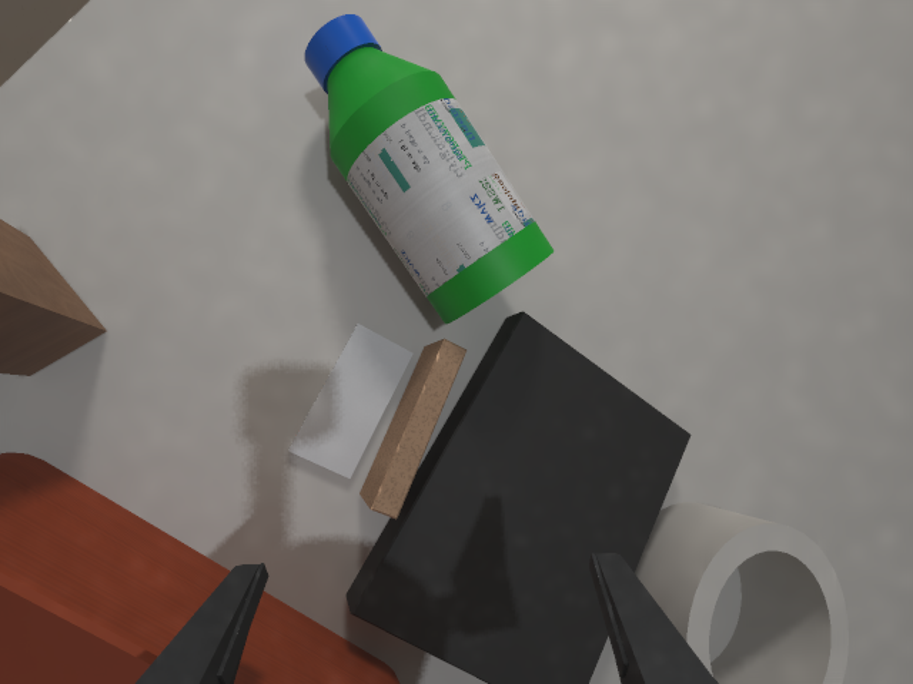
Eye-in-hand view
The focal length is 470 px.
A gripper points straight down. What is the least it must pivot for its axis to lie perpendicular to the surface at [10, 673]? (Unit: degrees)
0
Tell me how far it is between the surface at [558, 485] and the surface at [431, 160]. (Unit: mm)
152
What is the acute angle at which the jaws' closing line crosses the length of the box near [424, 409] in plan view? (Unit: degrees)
64
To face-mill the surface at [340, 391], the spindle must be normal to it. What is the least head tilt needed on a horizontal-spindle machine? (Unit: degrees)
90
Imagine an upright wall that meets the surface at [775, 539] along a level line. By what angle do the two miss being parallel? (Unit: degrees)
90
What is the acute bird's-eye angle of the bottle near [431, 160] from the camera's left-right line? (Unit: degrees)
53
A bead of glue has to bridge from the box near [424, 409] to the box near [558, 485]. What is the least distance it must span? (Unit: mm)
7
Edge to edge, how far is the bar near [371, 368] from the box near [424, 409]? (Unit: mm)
4
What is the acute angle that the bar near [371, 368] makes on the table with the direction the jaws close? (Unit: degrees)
62
